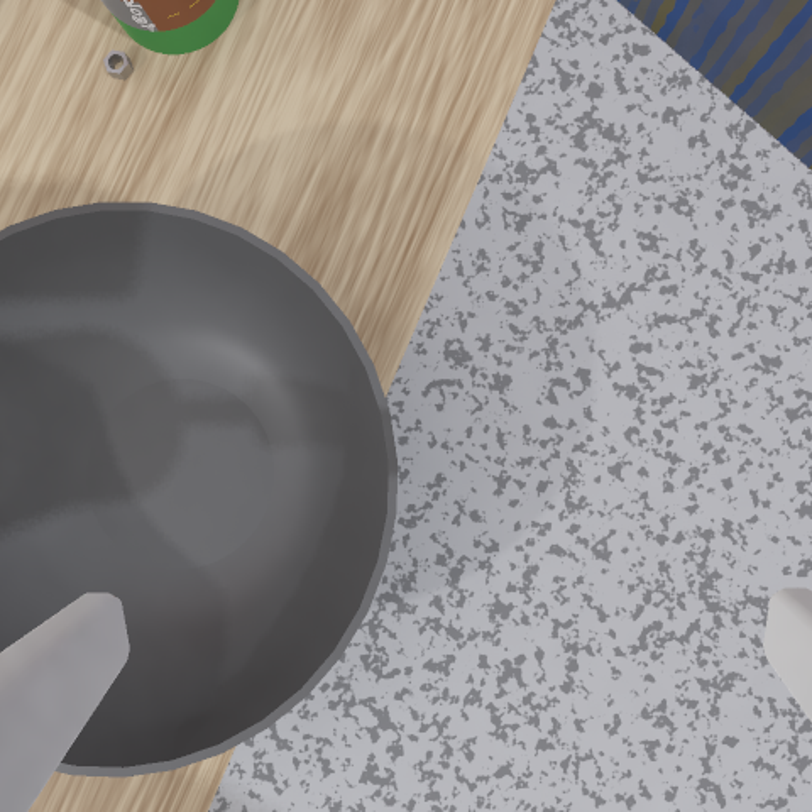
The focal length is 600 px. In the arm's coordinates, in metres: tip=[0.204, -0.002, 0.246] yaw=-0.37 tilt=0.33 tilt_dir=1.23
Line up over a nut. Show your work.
Nut: pixel (112, 63)
Going straight down, the gripper lands at: (443, 510)
Offset right in the image ≈ -0.140 m
Offset up in the image ≈ 0.191 m
Image right, in the arm's axes = (cos(yaw), sin(yaw)) = (cos(-0.37), sin(-0.37)) = (0.932, -0.362)
Image up, in the arm's axes = (-sin(yaw), cos(yaw)) = (0.362, 0.932)
Move = offset right × image right + offset up × image up = -0.140 × (0.932, -0.362) + 0.191 × (0.362, 0.932) = (-0.061, 0.229) m
Goal = tip + move = (0.204, -0.002) + (-0.061, 0.229) = (0.143, 0.227) m
Distance to move = √((-0.061)² + 0.229²) = 0.237 m
Lined up already (within 0.02 m)? 0.237 ≥ 0.02, so no
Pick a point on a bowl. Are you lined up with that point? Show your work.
Bowl: pixel (134, 471)
Going straight down, the gripper lands at: (443, 510)
Offset right in the image ≈ -0.126 m
Offset up in the image ≈ 0.017 m
Image right, in the arm's axes = (cos(yaw), sin(yaw)) = (cos(-0.37), sin(-0.37)) = (0.932, -0.362)
Image up, in the arm's axes = (-sin(yaw), cos(yaw)) = (0.362, 0.932)
Move = offset right × image right + offset up × image up = -0.126 × (0.932, -0.362) + 0.017 × (0.362, 0.932) = (-0.111, 0.061) m
Goal = tip + move = (0.204, -0.002) + (-0.111, 0.061) = (0.093, 0.059) m
Distance to move = √((-0.111)² + 0.061²) = 0.127 m
Lined up (within 0.02 m)? 0.127 ≥ 0.02, so no
